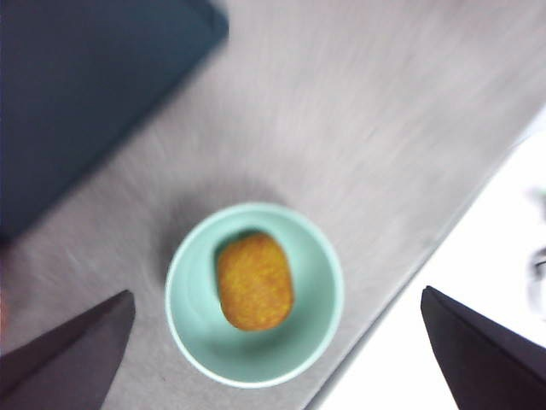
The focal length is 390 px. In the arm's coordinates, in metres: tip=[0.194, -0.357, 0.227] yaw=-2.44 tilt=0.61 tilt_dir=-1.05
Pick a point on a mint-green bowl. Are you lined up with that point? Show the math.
Mint-green bowl: at (192, 328)
Spot straight below the gripper: (254, 299)
Gap right in the image ≈ -0.044 m
Gap up in the image ≈ -0.021 m
Image right, in the arm's axes = (cos(yaw), sin(yaw)) = (cos(-2.44), sin(-2.44)) = (-0.764, -0.645)
Image up, in the arm's axes = (-sin(yaw), cos(yaw)) = (0.645, -0.764)
Move = gap right * image right + gap up * image up = -0.044 * (-0.764, -0.645) + (-0.021) * (0.645, -0.764) = (0.020, 0.044) m
Goal = tip + move = (0.194, -0.357) + (0.020, 0.044) = (0.214, -0.313) m
Distance to move = sqrt(0.020^2 + 0.044^2) = 0.048 m
Lined up (within 0.02 m)? 0.048 >= 0.02, so no
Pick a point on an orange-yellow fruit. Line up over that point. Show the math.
Orange-yellow fruit: at (255, 282)
Spot straight below the gripper: (254, 299)
Gap right in the image ≈ 0.001 m
Gap up in the image ≈ 0.012 m
Image right, in the arm's axes = (cos(yaw), sin(yaw)) = (cos(-2.44), sin(-2.44)) = (-0.764, -0.645)
Image up, in the arm's axes = (-sin(yaw), cos(yaw)) = (0.645, -0.764)
Move = gap right * image right + gap up * image up = 0.001 * (-0.764, -0.645) + 0.012 * (0.645, -0.764) = (0.007, -0.010) m
Goal = tip + move = (0.194, -0.357) + (0.007, -0.010) = (0.201, -0.367) m
Distance to move = sqrt(0.007^2 + (-0.010)^2) = 0.012 m
Lined up before moving (within 0.02 m)? 0.012 < 0.02, so yes
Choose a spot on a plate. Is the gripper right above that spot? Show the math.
Plate: at (84, 94)
Spot straight below the gripper: (254, 299)
Gap right in the image ≈ -0.140 m
Gap up in the image ≈ 0.166 m
Image right, in the arm's axes = (cos(yaw), sin(yaw)) = (cos(-2.44), sin(-2.44)) = (-0.764, -0.645)
Image up, in the arm's axes = (-sin(yaw), cos(yaw)) = (0.645, -0.764)
Move = gap right * image right + gap up * image up = -0.140 * (-0.764, -0.645) + 0.166 * (0.645, -0.764) = (0.214, -0.037) m
Goal = tip + move = (0.194, -0.357) + (0.214, -0.037) = (0.408, -0.394) m
Distance to move = sqrt(0.214^2 + (-0.037)^2) = 0.217 m
Lined up (within 0.02 m)? 0.217 >= 0.02, so no
